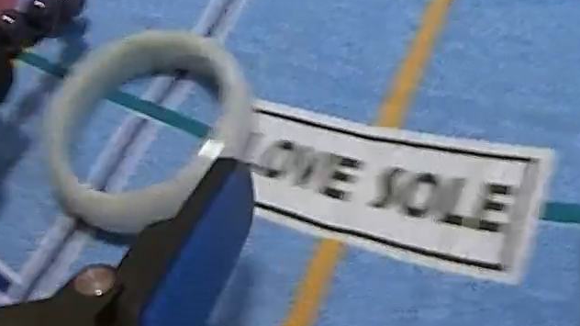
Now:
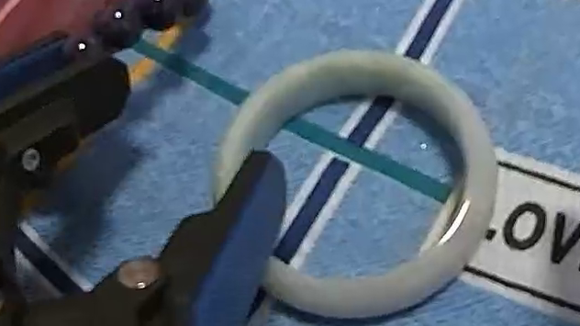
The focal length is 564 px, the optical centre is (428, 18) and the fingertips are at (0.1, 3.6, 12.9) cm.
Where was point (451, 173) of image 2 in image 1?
[218, 119]
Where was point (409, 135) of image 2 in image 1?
[197, 96]
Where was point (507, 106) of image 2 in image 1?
[271, 66]
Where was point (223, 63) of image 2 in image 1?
[63, 55]
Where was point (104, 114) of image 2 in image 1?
out of view
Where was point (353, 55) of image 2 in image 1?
[151, 35]
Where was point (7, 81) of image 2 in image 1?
out of view
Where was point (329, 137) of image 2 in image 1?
[137, 101]
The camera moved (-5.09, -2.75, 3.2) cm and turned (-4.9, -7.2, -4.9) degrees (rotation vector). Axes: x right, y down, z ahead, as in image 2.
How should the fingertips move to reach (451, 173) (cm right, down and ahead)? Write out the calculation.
Match in image 1: (218, 119)
Lens distortion: too large to triangulate
Depth ~ 14.3 cm
Right of the camera = (x - centre x) * depth / focal length = (451 - 428) * 14.3 / 564 = 0.6 cm
Down from the camera = (y - centre y) * depth / focal length = (173 - 18) * 14.3 / 564 = 3.9 cm
Offset = (right, down, depth) - fingertips = (0.6, 3.9, 14.3) - (0.1, 3.6, 12.9) = (0.5, 0.3, 1.4) cm
Between the fingers? maybe
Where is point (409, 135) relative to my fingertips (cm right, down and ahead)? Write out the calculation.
Match in image 1: (197, 96)
Lens distortion: too large to triangulate
Depth ~ 15.1 cm
Right of the camera = (x - centre x) * depth / focal length = (409 - 428) * 15.1 / 564 = -0.5 cm
Down from the camera = (y - centre y) * depth / focal length = (135 - 18) * 15.1 / 564 = 3.1 cm
Offset = (right, down, depth) - fingertips = (-0.5, 3.1, 15.1) - (0.1, 3.6, 12.9) = (-0.6, -0.5, 2.2) cm
Between the fingers? no
